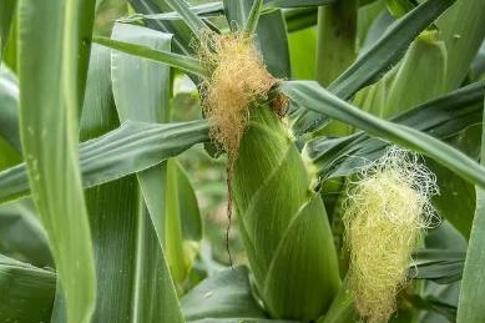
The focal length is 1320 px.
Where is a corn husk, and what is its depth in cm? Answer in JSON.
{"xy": [282, 222], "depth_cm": 106.1}
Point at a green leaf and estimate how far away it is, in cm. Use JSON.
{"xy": [91, 160], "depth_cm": 92.9}
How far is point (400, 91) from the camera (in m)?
1.130
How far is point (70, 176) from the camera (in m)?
0.730
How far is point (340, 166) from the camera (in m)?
1.044
